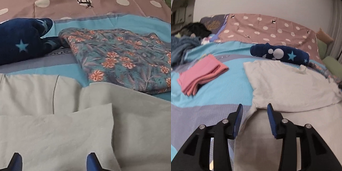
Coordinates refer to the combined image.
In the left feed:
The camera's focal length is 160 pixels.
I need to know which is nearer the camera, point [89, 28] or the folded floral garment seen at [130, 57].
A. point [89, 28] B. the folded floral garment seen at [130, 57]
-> B.
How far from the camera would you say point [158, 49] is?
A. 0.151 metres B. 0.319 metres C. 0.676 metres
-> B.
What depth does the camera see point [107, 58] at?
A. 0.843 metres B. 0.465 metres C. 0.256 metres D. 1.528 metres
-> C.
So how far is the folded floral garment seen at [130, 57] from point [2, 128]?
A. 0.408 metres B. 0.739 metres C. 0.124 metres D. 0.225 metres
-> D.
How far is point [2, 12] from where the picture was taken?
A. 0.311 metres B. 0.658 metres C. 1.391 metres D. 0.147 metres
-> B.
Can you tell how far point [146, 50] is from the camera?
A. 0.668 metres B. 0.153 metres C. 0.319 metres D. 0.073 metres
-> C.
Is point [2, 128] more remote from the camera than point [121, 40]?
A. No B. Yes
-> A.
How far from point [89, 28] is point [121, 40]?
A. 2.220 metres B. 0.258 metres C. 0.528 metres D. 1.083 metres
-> B.
